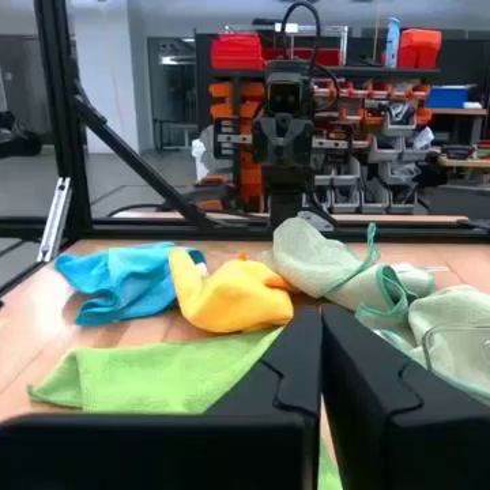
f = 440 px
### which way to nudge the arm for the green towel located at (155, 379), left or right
left

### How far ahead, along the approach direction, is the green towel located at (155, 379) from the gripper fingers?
222 mm

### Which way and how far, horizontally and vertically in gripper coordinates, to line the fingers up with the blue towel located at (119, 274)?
190 mm left, 151 mm down

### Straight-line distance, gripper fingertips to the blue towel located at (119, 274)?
441 mm

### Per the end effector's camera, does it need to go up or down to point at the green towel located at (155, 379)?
down

